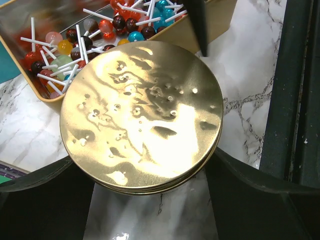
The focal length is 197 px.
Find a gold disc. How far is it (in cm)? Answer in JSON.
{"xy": [143, 117], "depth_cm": 9.3}
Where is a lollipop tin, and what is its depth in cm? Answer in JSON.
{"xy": [220, 18], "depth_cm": 17.6}
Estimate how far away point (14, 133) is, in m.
0.17
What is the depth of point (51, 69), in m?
0.17
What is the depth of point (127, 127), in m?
0.09
